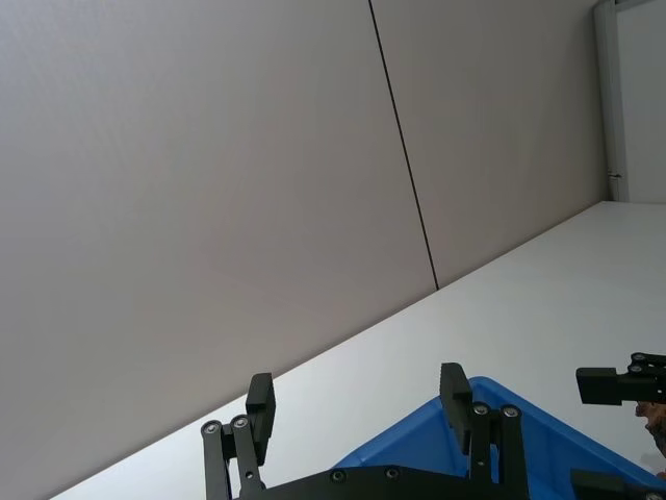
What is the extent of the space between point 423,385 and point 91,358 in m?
0.365

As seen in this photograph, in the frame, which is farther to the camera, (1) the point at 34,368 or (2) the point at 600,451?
(1) the point at 34,368

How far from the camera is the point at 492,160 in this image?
66.4 centimetres

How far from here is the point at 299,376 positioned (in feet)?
1.735

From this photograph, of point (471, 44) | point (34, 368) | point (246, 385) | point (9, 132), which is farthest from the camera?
point (471, 44)

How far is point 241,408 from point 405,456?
0.257m

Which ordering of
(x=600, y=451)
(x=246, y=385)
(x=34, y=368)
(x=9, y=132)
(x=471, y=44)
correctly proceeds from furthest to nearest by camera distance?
1. (x=471, y=44)
2. (x=246, y=385)
3. (x=34, y=368)
4. (x=9, y=132)
5. (x=600, y=451)

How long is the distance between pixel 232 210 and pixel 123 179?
0.122 m

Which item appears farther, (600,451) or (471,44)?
(471,44)

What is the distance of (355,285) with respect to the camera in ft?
1.930

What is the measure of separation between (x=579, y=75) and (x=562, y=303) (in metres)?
0.430

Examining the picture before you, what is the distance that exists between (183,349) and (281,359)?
0.129 meters

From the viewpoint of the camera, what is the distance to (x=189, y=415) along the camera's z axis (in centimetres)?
50.2

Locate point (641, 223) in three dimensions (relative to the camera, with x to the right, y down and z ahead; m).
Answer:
(0.505, -0.033, 0.669)

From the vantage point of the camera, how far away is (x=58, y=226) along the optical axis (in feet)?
1.356

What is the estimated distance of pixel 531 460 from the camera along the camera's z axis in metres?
0.305

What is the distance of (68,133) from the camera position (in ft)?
1.345

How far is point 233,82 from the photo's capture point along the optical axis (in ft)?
1.560

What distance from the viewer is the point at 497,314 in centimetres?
54.5

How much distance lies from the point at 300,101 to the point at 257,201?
0.137 meters

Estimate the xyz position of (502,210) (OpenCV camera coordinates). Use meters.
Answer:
(0.283, -0.055, 0.692)

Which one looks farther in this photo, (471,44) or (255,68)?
(471,44)

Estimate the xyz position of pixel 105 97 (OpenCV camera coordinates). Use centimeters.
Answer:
(-23.7, -15.1, 42.1)
